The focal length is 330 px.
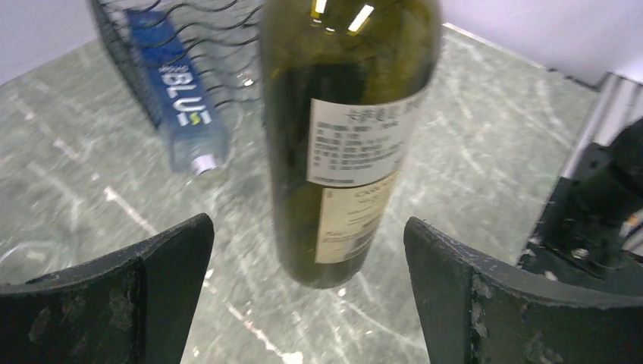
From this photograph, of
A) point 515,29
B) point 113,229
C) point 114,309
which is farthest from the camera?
point 515,29

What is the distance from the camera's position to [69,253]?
0.351 metres

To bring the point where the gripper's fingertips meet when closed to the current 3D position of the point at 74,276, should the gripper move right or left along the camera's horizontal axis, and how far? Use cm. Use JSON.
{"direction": "left", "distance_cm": 5.4}

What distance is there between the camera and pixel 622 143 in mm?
328

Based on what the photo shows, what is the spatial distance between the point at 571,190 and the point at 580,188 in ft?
0.036

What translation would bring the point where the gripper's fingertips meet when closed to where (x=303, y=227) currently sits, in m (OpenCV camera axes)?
(-0.003, 0.006, 0.029)

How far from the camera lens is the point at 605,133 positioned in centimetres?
47.3

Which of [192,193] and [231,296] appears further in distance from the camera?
[192,193]

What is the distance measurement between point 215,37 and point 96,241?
37.1 centimetres

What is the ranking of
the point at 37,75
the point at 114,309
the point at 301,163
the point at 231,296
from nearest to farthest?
the point at 114,309
the point at 301,163
the point at 231,296
the point at 37,75

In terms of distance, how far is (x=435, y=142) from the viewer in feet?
1.487

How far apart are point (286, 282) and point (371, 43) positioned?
0.939 ft

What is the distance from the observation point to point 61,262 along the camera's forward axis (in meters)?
0.345

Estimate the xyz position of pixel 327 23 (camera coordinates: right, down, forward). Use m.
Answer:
(0.002, -0.053, 0.107)

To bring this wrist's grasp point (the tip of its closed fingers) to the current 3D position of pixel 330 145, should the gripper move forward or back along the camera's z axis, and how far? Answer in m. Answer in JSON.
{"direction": "back", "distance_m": 0.019}

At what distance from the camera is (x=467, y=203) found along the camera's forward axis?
404 mm

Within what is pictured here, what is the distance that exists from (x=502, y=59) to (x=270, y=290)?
53.7 centimetres

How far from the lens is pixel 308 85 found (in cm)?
11.7

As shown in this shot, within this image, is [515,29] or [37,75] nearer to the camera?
[37,75]

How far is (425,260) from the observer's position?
0.119m

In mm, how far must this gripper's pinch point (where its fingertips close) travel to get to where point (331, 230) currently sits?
29

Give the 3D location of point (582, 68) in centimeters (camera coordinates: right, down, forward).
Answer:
(46.0, -20.3, 56.8)

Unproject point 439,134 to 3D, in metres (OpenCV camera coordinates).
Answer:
(0.168, -0.070, 0.462)

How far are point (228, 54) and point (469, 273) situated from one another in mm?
533

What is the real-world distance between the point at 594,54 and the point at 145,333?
0.731 meters

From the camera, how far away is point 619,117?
1.614ft
